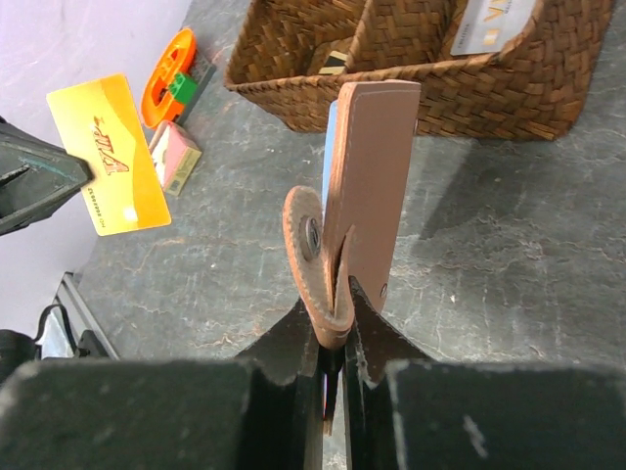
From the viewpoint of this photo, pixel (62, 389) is 0.034 meters away.
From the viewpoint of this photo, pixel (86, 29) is 0.699 meters away.
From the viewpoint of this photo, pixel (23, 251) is 0.731 meters away.
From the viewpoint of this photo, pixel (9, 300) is 0.738 meters away.
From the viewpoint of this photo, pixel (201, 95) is 0.580 meters away.
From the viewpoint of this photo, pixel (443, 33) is 0.299 meters away.
